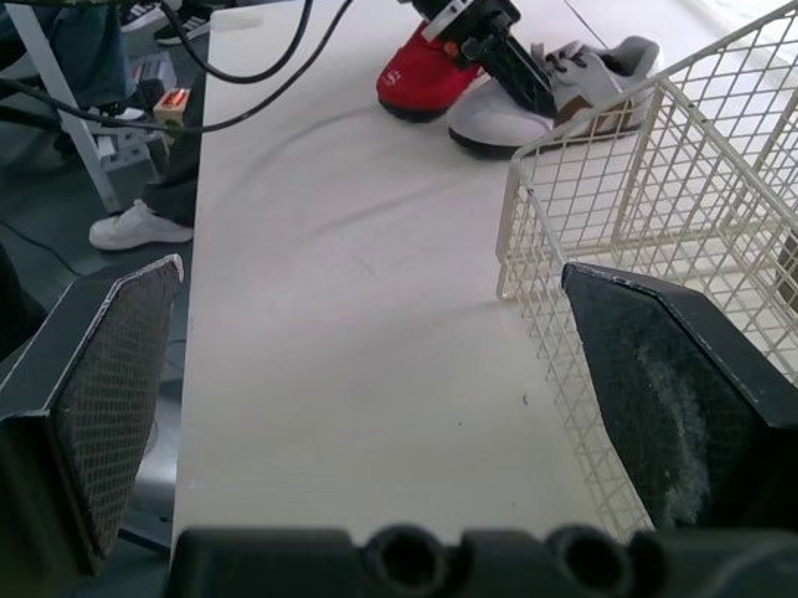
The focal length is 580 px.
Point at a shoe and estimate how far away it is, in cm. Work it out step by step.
Location: (137, 228)
Edge pixels: (137, 200), (142, 244)
Size in pixels = √((142 - 137)² + (244 - 200)²) = 44 px
True size ≈ 11.0 cm
Depth = focal length × true size / size in pixels = 580 × 11.0 / 44 = 145.0 cm
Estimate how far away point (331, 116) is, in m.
0.506
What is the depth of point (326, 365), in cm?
34.1
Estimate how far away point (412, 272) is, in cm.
38.2
